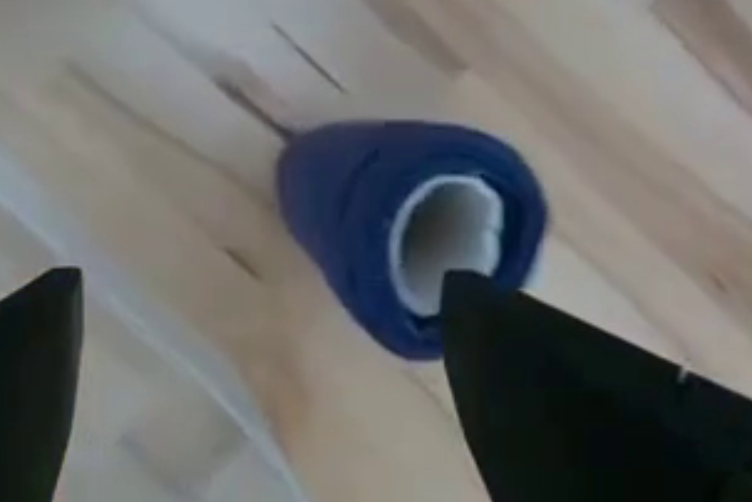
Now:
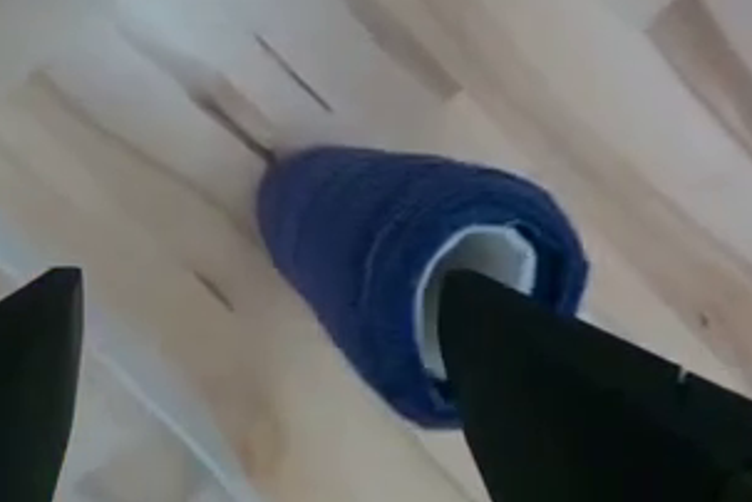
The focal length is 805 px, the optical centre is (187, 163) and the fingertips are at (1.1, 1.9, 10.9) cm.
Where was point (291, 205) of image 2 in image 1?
[308, 180]
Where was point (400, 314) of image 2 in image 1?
[377, 254]
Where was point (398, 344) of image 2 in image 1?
[375, 279]
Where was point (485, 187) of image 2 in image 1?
[453, 141]
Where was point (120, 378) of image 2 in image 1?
[151, 343]
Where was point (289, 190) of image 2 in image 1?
[305, 166]
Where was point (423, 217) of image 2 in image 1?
[396, 169]
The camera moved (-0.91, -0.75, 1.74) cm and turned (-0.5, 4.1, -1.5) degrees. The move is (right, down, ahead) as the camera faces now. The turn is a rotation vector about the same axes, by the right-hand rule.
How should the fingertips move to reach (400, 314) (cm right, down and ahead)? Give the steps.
In image 1: (377, 254)
Lens distortion: small
Corrected for the turn = (377, 254) rotated by (0.5, -4.1, 1.5) degrees = (315, 250)
Parallax in x = 315 − 400 = -85 px
Pixels from centre = 315 − 187 = 128 px
Depth = (focal length × move right − pixels from centre × move ahead) ÷ parallax = (805 × (-0.91) − 128 × 1.74) ÷ (-85) = (-732.55 − 222.72) ÷ (-85) = -955.27 ÷ (-85) = 11.2 cm
Right of the camera = (x − centre x) × depth ÷ focal length = (400 − 187) × 11.2 ÷ 805 = 3.0 cm
Down from the camera = (y − centre y) × depth ÷ focal length = (314 − 163) × 11.2 ÷ 805 = 2.1 cm
From the fingertips = (right, down, depth) − fingertips = (3.0, 2.1, 11.2) − (1.1, 1.9, 10.9) = (1.9, 0.2, 0.3) cm
Is that point where the fingertips would close? yes
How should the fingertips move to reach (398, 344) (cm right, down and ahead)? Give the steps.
In image 1: (375, 279)
Lens distortion: small
Corrected for the turn = (375, 279) rotated by (0.5, -4.1, 1.5) degrees = (312, 274)
Parallax in x = 312 − 398 = -86 px
Pixels from centre = 312 − 187 = 125 px
Depth = (focal length × move right − pixels from centre × move ahead) ÷ parallax = (805 × (-0.91) − 125 × 1.74) ÷ (-86) = (-732.55 − 217.5) ÷ (-86) = -950.05 ÷ (-86) = 11.0 cm
Right of the camera = (x − centre x) × depth ÷ focal length = (398 − 187) × 11.0 ÷ 805 = 2.9 cm
Down from the camera = (y − centre y) × depth ÷ focal length = (344 − 163) × 11.0 ÷ 805 = 2.5 cm
From the fingertips = (right, down, depth) − fingertips = (2.9, 2.5, 11.0) − (1.1, 1.9, 10.9) = (1.8, 0.6, 0.1) cm
Is that point where the fingertips would close? yes
